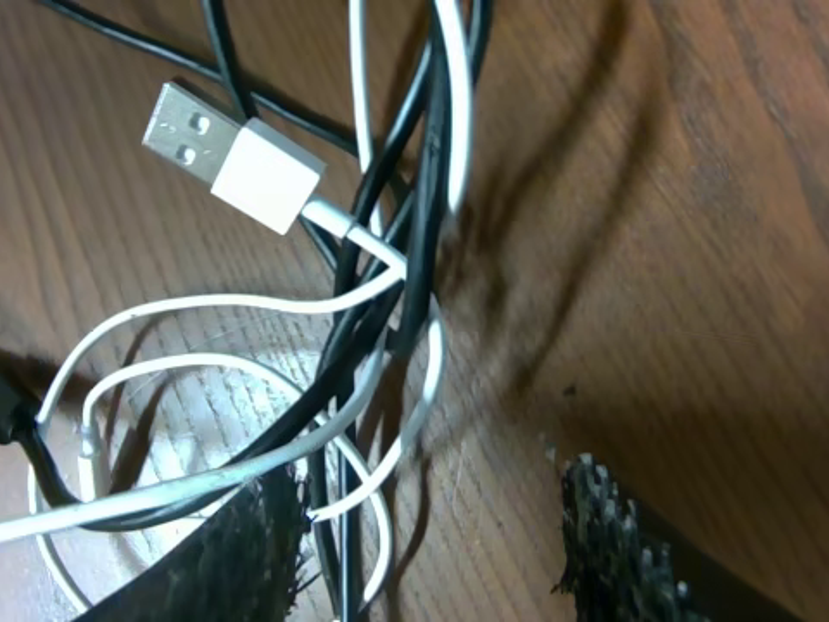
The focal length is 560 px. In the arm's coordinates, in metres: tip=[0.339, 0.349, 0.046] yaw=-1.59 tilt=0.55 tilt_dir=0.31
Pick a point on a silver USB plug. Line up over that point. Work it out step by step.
Silver USB plug: pixel (192, 132)
Going straight down, the gripper lands at: (459, 460)
Error right in the picture: about -0.035 m
Error up in the picture: about 0.063 m
Picture right, in the arm's axes = (cos(yaw), sin(yaw)) = (cos(-1.59), sin(-1.59)) = (-0.019, -1.000)
Picture up, in the arm's axes = (-sin(yaw), cos(yaw)) = (1.000, -0.019)
Move = error right * picture right + error up * picture up = -0.035 * (-0.019, -1.000) + 0.063 * (1.000, -0.019) = (0.064, 0.034) m
New position = tip + move = (0.339, 0.349) + (0.064, 0.034) = (0.403, 0.383) m
Distance to move = sqrt(0.064^2 + 0.034^2) = 0.072 m
Lined up already (within 0.02 m)? 0.072 >= 0.02, so no
